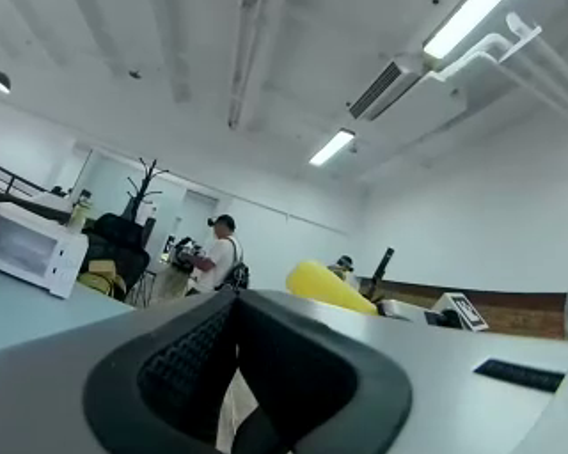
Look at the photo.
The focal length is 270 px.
Compute the depth of the point at <451, 286> in camera coordinates.
2.8m.
Is the point at <306, 52> nearer than 5m to the camera or not? True or false?
True.
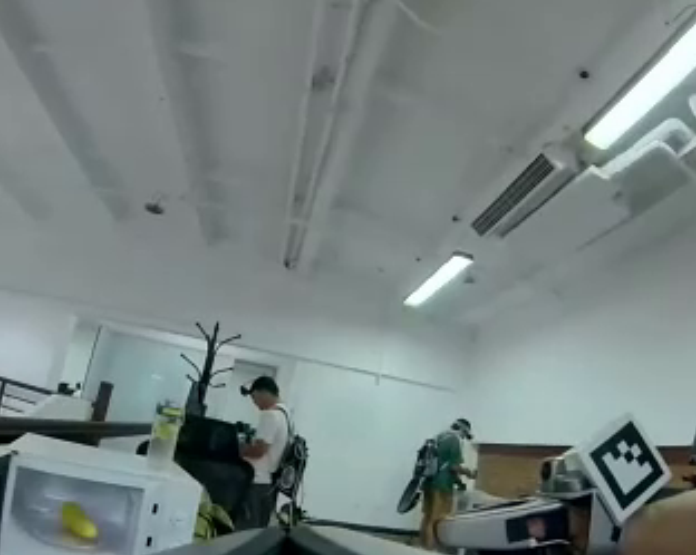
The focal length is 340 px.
Compute the depth of the point at <498, 215> in camera coordinates.
2.3m.
Is the point at <271, 170> nearer than 2m to the camera or not? True or false?
False.
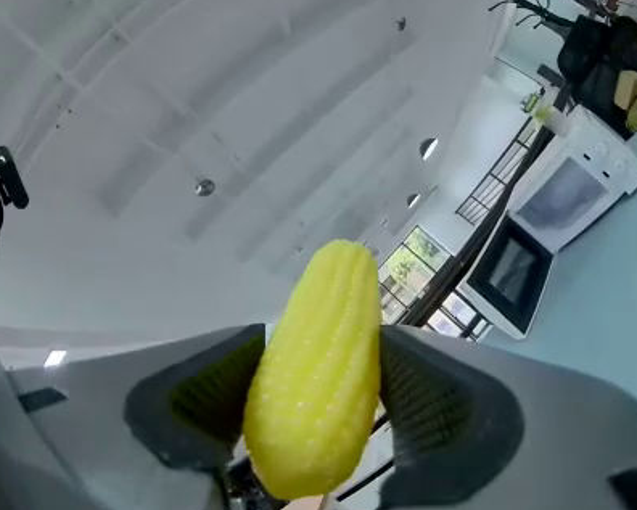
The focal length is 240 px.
Compute the depth of the point at <417, 50> in camera coordinates.
3.4m.
Is the point at <100, 201> nearer than 4m to the camera or not? True or false?
True.
